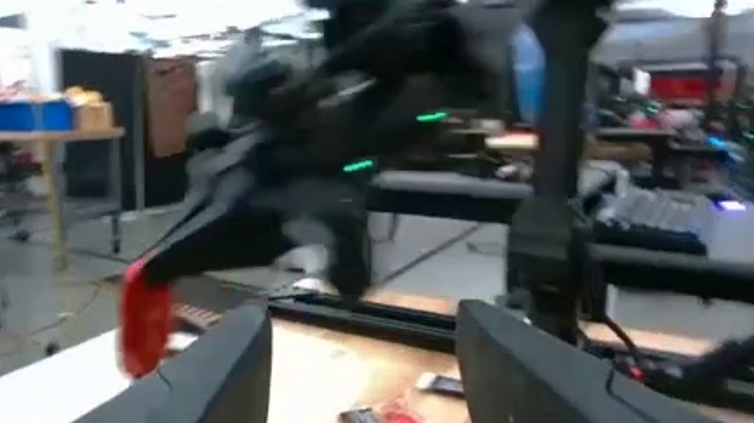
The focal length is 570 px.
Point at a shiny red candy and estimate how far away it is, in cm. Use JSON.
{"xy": [145, 300], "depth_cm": 30.6}
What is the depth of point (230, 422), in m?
0.075
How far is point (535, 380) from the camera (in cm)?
7.5
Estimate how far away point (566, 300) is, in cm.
58.1
